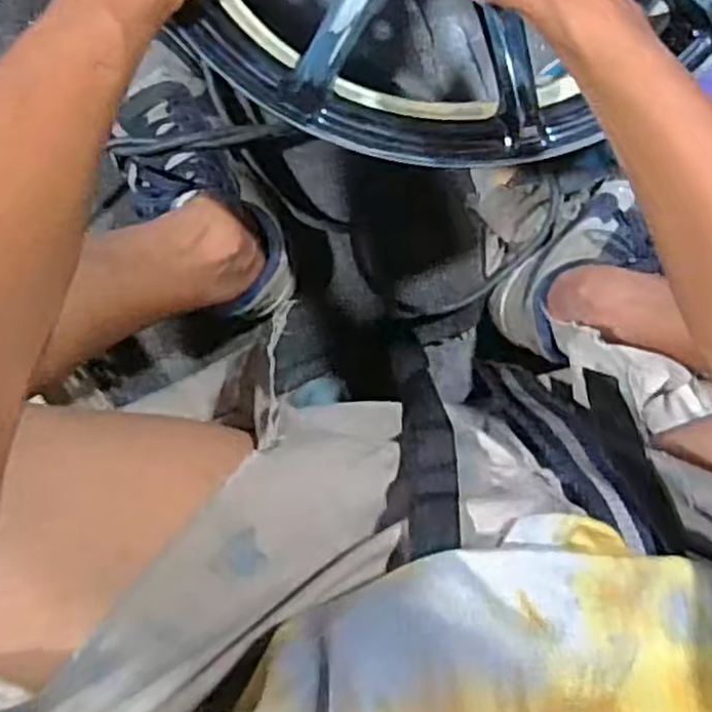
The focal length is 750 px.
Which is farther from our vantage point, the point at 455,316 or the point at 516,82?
the point at 455,316

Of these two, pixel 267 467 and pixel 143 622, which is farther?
pixel 267 467

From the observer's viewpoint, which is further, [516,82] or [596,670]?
[516,82]

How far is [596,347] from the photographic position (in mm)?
529

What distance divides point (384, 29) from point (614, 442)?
379 mm

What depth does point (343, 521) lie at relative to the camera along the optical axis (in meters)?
0.415

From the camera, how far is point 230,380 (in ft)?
1.872

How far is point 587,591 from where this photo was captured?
350 millimetres

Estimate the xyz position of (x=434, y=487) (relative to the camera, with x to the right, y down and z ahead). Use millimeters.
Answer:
(40, 59, 393)

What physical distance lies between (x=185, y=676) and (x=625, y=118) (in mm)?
308

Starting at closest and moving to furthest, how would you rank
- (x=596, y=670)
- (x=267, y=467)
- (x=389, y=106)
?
(x=596, y=670) < (x=267, y=467) < (x=389, y=106)

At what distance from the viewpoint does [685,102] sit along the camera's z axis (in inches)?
11.79

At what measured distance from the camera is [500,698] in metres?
0.318

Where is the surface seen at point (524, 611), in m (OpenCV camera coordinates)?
(0.071, 0.100, 0.342)

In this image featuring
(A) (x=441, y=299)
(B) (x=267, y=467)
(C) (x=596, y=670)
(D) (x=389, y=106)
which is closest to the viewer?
(C) (x=596, y=670)

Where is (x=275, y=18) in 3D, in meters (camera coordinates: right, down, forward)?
(-0.069, -0.291, 0.604)

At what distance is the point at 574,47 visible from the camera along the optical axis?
0.318 metres

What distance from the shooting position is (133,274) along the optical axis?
1.578 ft

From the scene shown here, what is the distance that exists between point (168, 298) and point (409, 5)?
1.045 feet

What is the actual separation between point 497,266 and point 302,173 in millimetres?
190

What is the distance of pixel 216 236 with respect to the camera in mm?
551

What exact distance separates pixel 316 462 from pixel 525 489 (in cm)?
11.0

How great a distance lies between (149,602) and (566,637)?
17.6cm
